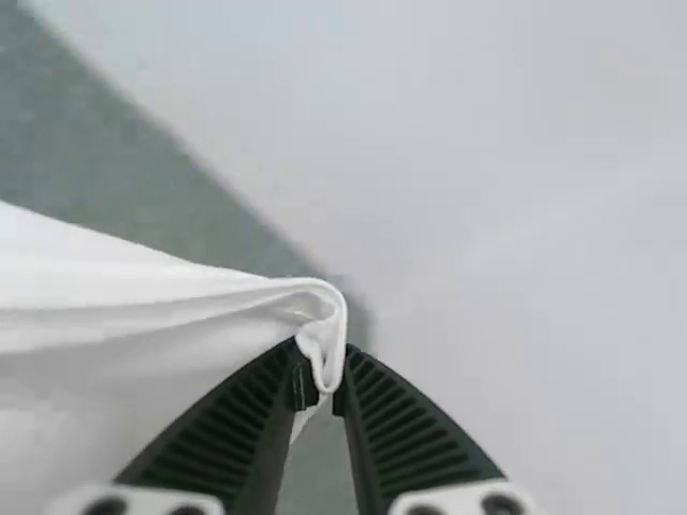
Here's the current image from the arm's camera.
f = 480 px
Going by depth from the camera, is the spot at 514,58 the nearer one relative to the spot at 434,115? (yes/no)
Answer:
yes
How far into the scene is the spot at 152,105, counting from the camera (mm)?
Answer:
503mm
Could you figure out which of the spot at 150,108 and the spot at 198,435 is farther away?
Answer:
the spot at 150,108
what depth is the spot at 150,180 at
Use mm.
Answer:
457mm
Find the distance between the spot at 446,43 and the camera. Use mm.
Answer:
448mm
How far are the spot at 150,108 and the spot at 198,435 from each other (mm)?
Answer:
485mm
